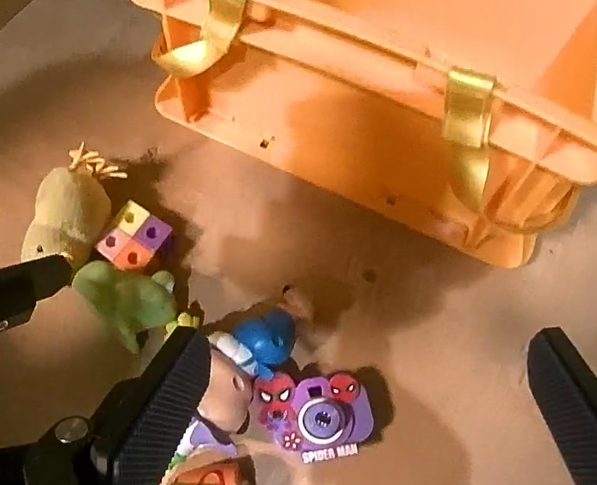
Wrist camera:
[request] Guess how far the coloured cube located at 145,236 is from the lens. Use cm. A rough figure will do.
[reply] The camera sees the coloured cube located at 145,236 at a depth of 28cm.
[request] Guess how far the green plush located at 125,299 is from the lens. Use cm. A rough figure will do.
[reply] The camera sees the green plush located at 125,299 at a depth of 25cm.
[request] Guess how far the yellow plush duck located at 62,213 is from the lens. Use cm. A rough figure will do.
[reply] The camera sees the yellow plush duck located at 62,213 at a depth of 26cm.
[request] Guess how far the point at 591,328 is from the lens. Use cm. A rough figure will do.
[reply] The camera sees the point at 591,328 at a depth of 29cm.
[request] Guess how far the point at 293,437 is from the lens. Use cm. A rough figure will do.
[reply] The camera sees the point at 293,437 at a depth of 24cm.
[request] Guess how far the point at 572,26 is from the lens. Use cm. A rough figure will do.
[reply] The camera sees the point at 572,26 at a depth of 30cm.
